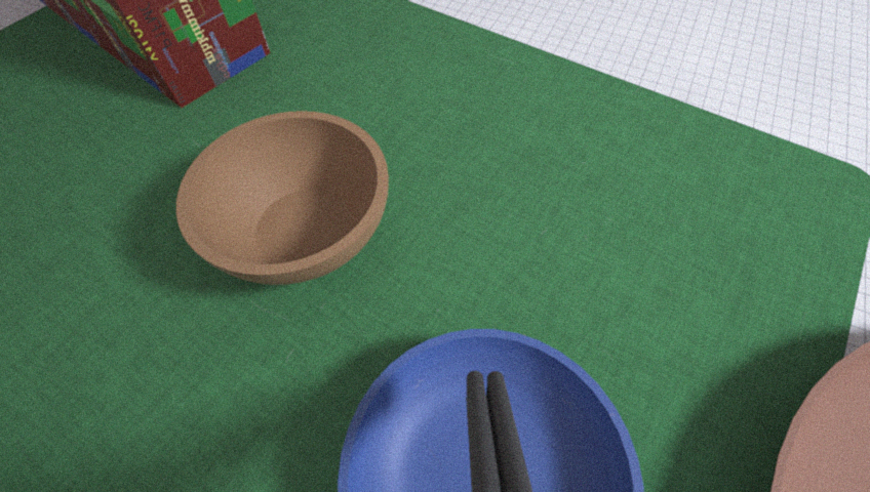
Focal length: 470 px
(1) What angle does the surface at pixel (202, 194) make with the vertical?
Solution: 14 deg
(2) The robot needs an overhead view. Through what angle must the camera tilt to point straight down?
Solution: 32 deg
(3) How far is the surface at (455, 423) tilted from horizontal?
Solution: 0 deg
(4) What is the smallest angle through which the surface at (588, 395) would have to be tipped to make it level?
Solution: 67 deg
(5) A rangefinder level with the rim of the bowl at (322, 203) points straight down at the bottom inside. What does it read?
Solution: 0.031 m
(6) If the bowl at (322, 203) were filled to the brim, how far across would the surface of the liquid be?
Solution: 0.075 m
